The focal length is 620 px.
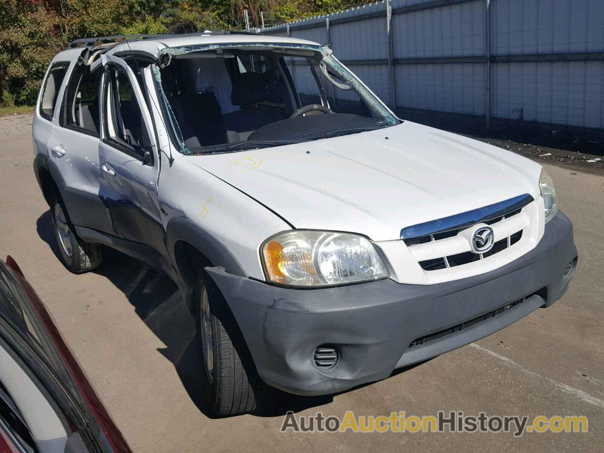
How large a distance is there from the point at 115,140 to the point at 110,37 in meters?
1.52

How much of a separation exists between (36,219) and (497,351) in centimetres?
617

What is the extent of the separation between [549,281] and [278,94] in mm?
2628

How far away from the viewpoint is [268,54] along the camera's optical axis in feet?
15.3

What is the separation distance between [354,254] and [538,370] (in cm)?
147

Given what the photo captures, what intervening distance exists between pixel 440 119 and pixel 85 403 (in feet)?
35.7

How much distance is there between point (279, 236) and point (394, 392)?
48.7 inches

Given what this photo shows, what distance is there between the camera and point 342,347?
266cm

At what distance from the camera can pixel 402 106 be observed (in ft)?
43.2

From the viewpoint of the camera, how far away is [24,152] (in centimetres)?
1370

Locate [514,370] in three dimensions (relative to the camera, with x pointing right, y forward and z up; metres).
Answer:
(1.19, 3.46, -0.80)

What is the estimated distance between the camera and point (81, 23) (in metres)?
26.6

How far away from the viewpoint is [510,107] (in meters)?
10.1

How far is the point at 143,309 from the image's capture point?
4730mm

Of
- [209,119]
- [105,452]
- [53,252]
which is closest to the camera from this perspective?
[105,452]

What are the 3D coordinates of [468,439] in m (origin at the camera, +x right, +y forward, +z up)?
(0.79, 2.95, -1.01)

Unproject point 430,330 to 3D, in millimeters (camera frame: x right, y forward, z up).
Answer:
(567, 2734, -459)

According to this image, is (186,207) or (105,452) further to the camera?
(186,207)

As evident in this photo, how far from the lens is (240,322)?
2752 mm

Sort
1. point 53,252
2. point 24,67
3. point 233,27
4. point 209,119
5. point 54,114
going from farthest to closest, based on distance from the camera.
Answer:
point 233,27
point 24,67
point 53,252
point 54,114
point 209,119

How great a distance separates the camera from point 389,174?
10.5 ft

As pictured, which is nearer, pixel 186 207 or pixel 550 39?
pixel 186 207

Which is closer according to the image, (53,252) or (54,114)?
(54,114)
